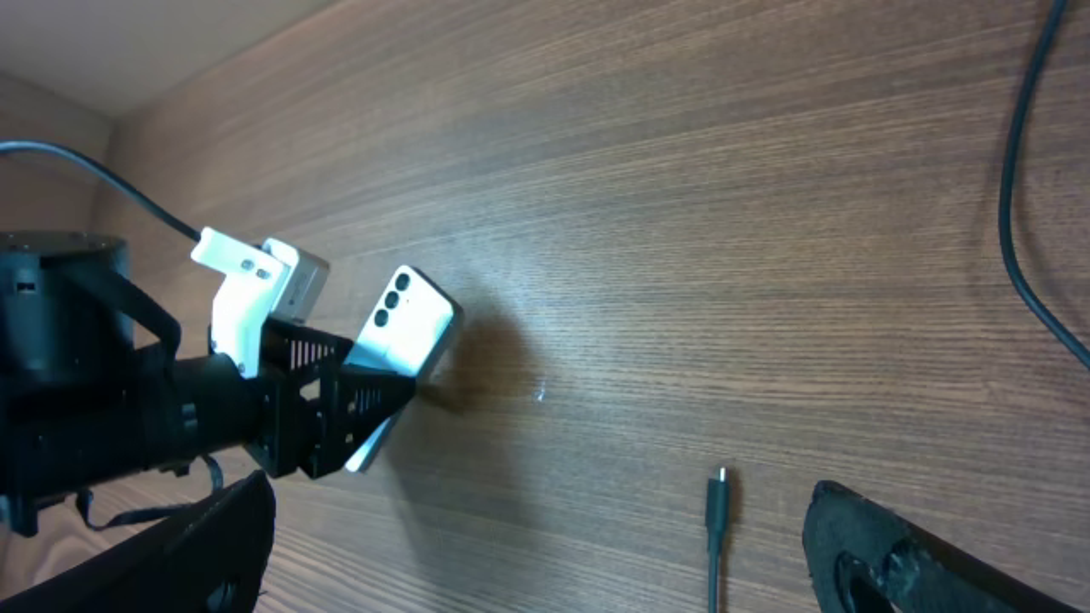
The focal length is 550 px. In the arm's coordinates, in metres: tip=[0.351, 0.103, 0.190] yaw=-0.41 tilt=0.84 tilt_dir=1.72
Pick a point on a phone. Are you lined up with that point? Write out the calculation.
Phone: at (414, 317)
Where the gripper would land if lowered straight down: (754, 471)
Offset right in the picture ≈ -0.192 m
Offset up in the picture ≈ 0.091 m
Picture right, in the arm's axes = (cos(yaw), sin(yaw)) = (cos(-0.41), sin(-0.41)) = (0.917, -0.399)
Picture up, in the arm's axes = (-sin(yaw), cos(yaw)) = (0.399, 0.917)
Move = offset right * picture right + offset up * picture up = -0.192 * (0.917, -0.399) + 0.091 * (0.399, 0.917) = (-0.140, 0.160) m
New position = tip + move = (0.351, 0.103) + (-0.140, 0.160) = (0.211, 0.263) m
Length of the move = sqrt((-0.140)^2 + 0.160^2) = 0.213 m
Lined up (within 0.02 m)? 0.213 >= 0.02, so no
